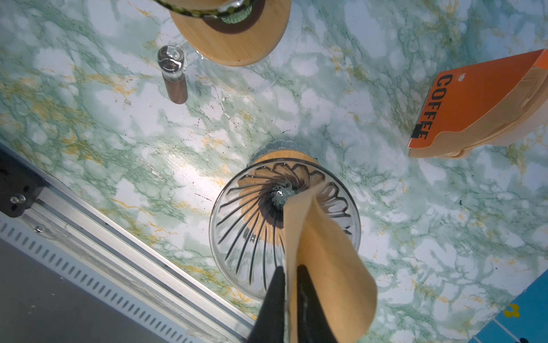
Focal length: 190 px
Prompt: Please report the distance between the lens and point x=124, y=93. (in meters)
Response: 0.27

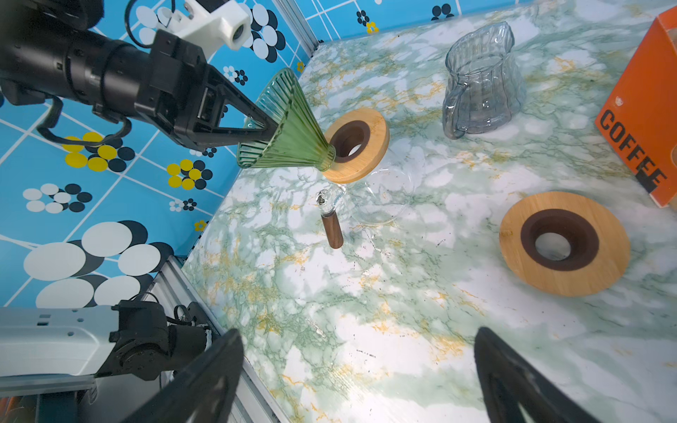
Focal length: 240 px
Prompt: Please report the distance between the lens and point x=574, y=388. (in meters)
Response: 0.21

